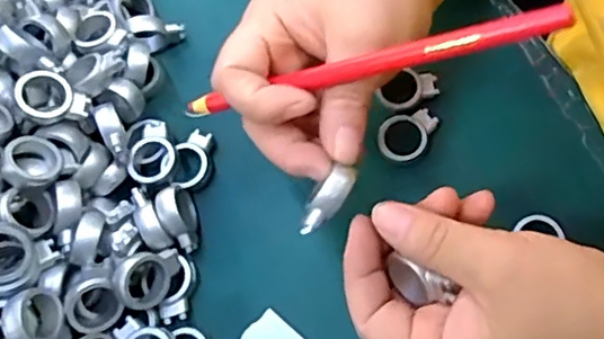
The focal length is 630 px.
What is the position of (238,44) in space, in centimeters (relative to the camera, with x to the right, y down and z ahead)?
(-2.6, -5.2, 26.2)

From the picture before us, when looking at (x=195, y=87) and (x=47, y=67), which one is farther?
(x=195, y=87)

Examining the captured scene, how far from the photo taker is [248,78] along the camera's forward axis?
25.7 centimetres

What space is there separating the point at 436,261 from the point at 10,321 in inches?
7.42

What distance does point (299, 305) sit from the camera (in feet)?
1.057

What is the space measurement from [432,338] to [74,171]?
200 millimetres

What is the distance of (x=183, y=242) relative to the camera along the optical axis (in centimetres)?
33.0

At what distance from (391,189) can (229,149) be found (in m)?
0.091

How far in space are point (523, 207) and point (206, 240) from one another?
0.542ft

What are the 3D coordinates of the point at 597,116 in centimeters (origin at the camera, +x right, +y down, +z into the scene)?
(15.9, -2.8, 32.1)

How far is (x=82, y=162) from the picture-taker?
13.23 inches

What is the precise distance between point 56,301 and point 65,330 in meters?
0.014

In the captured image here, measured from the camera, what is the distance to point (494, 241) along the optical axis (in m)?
0.224

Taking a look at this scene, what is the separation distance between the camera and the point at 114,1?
1.214 ft

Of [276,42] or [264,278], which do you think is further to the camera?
[264,278]

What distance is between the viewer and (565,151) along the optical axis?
32.0cm

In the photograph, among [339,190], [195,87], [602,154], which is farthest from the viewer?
[195,87]

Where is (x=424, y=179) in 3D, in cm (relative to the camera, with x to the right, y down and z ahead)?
(6.5, 0.5, 33.0)

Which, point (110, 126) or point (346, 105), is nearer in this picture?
point (346, 105)

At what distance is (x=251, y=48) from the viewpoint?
0.856 feet

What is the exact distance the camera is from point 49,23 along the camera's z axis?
0.341 metres

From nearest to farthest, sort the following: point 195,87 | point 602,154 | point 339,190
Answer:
point 339,190 → point 602,154 → point 195,87

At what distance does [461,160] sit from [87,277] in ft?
0.633
